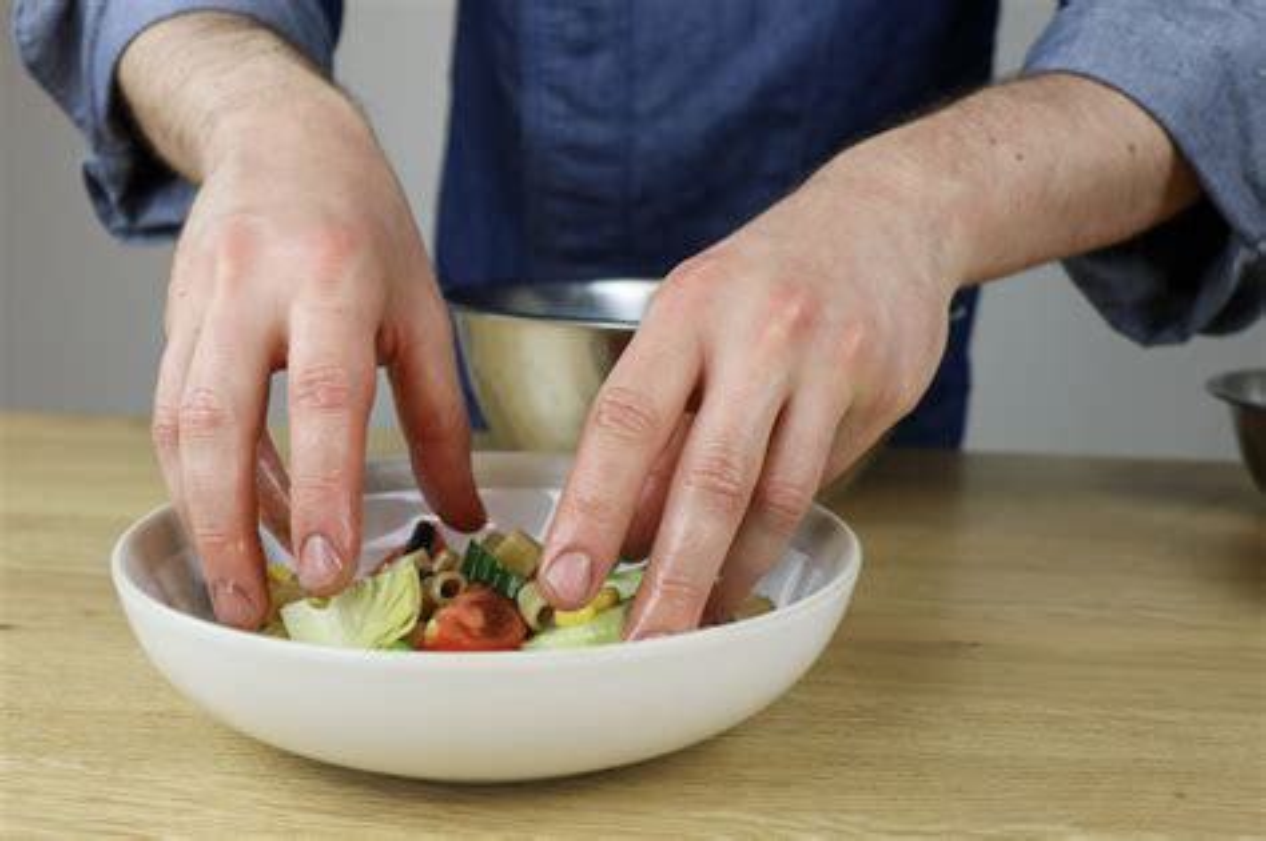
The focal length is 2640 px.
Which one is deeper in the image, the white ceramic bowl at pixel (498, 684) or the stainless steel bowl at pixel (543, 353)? The stainless steel bowl.
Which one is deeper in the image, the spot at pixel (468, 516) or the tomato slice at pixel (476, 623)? The spot at pixel (468, 516).
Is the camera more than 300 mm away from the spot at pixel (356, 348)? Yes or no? Yes.
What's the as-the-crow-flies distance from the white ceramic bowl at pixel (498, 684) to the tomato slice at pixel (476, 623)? Approximately 8.2 cm.
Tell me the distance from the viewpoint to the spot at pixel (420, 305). Approximately 88.9 cm.
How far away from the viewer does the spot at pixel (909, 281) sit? Approximately 88.5 cm.
